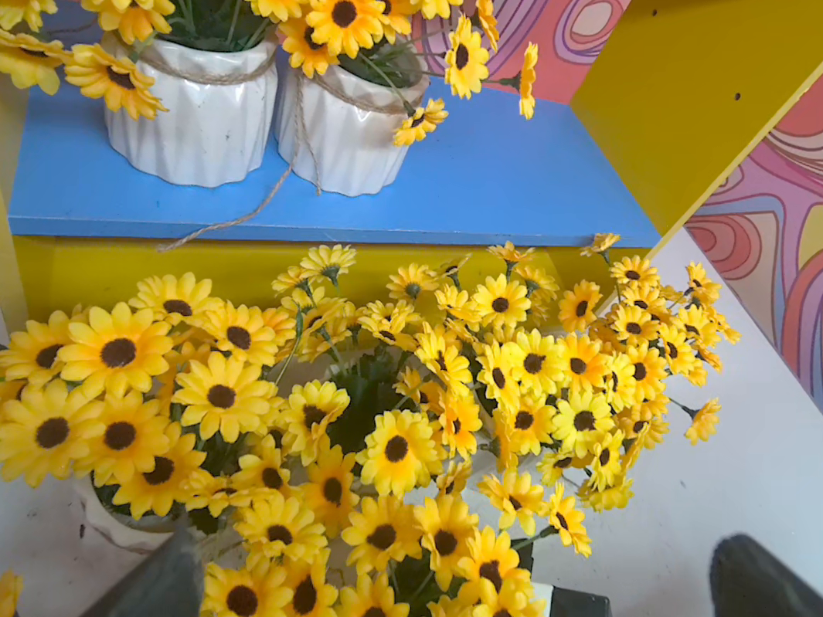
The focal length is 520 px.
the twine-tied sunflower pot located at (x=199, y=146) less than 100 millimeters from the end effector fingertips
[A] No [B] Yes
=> A
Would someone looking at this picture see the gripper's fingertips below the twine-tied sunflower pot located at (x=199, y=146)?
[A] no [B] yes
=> B
